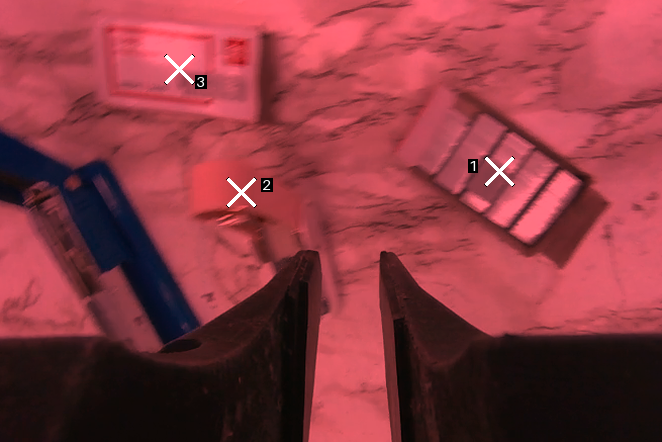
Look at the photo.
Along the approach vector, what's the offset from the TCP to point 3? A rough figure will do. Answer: 7 cm
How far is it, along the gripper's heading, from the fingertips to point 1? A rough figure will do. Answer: 5 cm
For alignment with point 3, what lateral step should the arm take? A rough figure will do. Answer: left by 7 cm
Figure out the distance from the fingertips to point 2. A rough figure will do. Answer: 4 cm
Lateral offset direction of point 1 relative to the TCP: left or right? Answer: right
